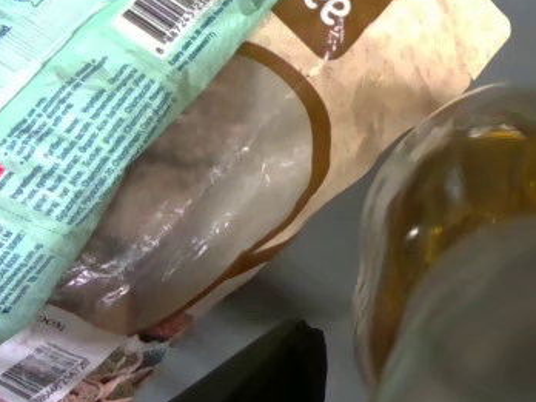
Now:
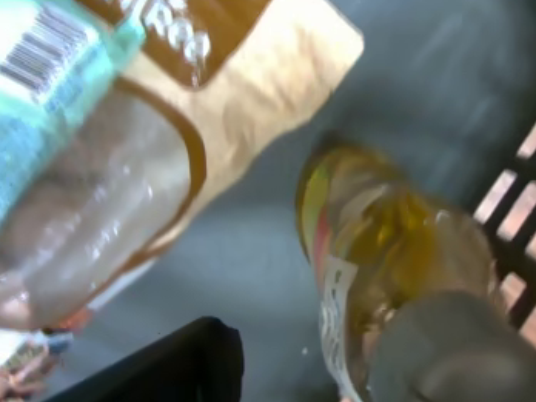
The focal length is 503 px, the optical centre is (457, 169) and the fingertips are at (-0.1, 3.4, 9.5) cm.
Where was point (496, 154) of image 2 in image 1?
out of view
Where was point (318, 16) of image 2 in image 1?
out of view
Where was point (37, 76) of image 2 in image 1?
[164, 23]
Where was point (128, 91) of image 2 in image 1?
[255, 58]
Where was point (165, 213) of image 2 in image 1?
[280, 209]
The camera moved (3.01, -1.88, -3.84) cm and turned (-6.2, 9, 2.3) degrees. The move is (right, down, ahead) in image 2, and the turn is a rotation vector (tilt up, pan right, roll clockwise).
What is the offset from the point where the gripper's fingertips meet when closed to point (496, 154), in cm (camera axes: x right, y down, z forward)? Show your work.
In image 1: out of view, so can't triangulate
Depth by eye ≈ 24.7 cm
Right of the camera = (x - centre x) × depth / focal length = (496 - 457) × 24.7 / 503 = 1.9 cm
Down from the camera = (y - centre y) × depth / focal length = (154 - 169) × 24.7 / 503 = -0.7 cm
From the fingertips = (right, down, depth) - fingertips = (1.9, -0.7, 24.7) - (-0.1, 3.4, 9.5) = (2.0, -4.1, 15.2) cm
Between the fingers? no
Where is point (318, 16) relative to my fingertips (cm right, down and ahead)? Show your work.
In image 1: out of view, so can't triangulate
Depth by eye ≈ 21.1 cm
Right of the camera = (x - centre x) × depth / focal length = (318 - 457) × 21.1 / 503 = -5.8 cm
Down from the camera = (y - centre y) × depth / focal length = (16 - 169) × 21.1 / 503 = -6.4 cm
From the fingertips = (right, down, depth) - fingertips = (-5.8, -6.4, 21.1) - (-0.1, 3.4, 9.5) = (-5.7, -9.8, 11.6) cm
Between the fingers? no
